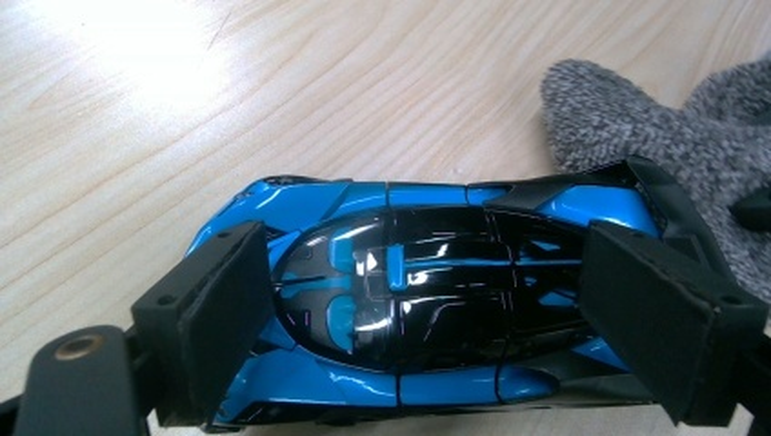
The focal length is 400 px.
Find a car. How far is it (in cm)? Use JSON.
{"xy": [426, 324], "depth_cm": 9.2}
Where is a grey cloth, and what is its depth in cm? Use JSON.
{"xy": [608, 122], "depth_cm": 12.8}
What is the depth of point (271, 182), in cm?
11.1
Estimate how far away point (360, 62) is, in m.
0.178
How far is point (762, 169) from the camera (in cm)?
12.4
